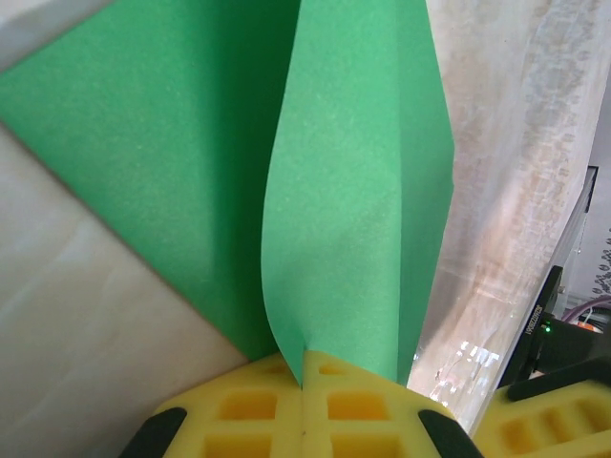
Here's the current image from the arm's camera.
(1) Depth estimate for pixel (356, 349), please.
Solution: 11.4 cm.
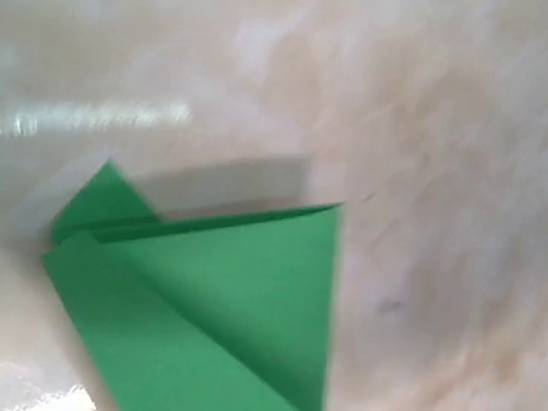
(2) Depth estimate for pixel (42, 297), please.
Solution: 12.1 cm.
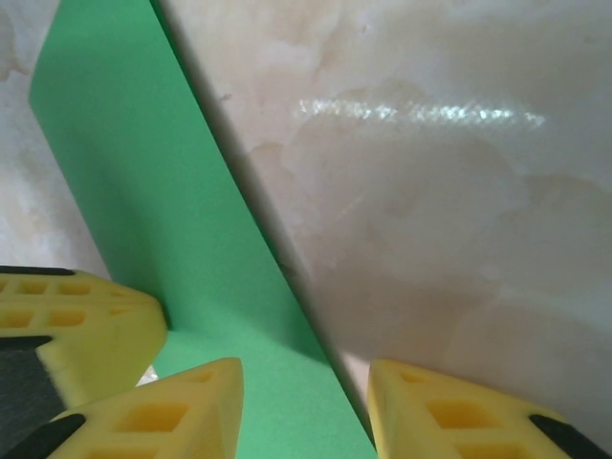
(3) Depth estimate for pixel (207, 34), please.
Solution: 9.0 cm.
